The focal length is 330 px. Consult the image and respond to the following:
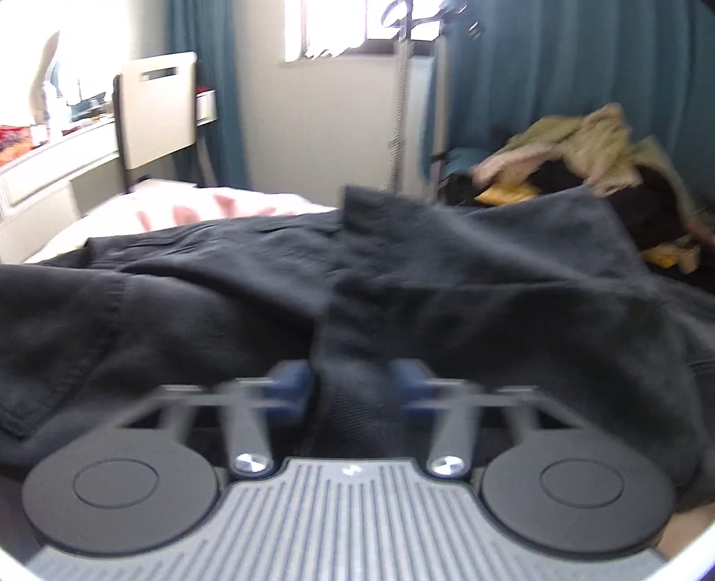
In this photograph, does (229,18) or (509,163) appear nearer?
(509,163)

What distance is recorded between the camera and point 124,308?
0.519ft

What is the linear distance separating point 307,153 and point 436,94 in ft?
2.510

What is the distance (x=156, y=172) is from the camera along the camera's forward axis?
1470mm

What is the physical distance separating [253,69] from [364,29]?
0.563 m

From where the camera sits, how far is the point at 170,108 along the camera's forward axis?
2.738 ft

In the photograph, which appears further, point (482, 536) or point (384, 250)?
point (384, 250)

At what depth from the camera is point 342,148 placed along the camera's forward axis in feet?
4.495

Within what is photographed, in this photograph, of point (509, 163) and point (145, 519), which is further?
point (509, 163)

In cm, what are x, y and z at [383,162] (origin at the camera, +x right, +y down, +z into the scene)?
(14.0, -53.9, 132.6)

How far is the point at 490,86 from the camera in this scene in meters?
0.971

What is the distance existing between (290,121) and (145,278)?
146.6 cm

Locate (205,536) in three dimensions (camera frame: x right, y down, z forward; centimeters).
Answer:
(-2.2, 3.8, 3.7)

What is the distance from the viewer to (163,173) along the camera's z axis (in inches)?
59.46

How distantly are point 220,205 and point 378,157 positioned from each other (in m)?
1.103

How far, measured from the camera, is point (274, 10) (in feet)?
3.594

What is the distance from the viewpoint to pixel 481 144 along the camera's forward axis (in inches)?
43.80
